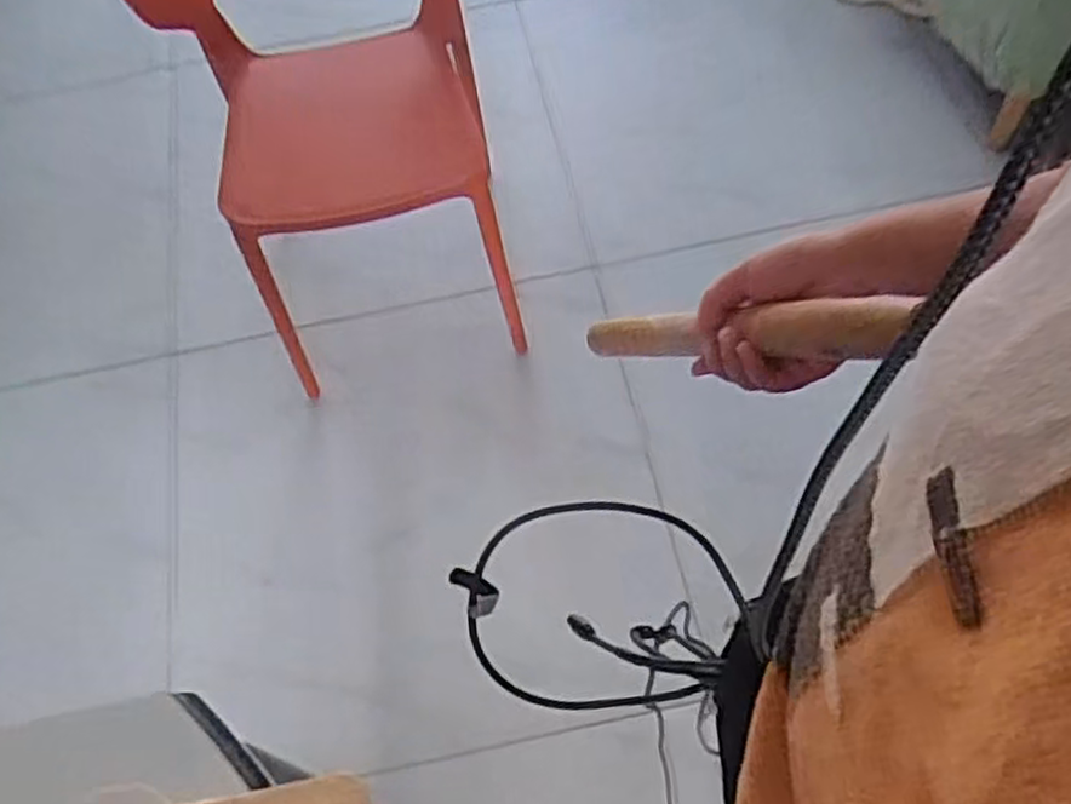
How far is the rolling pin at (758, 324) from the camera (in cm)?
61.9
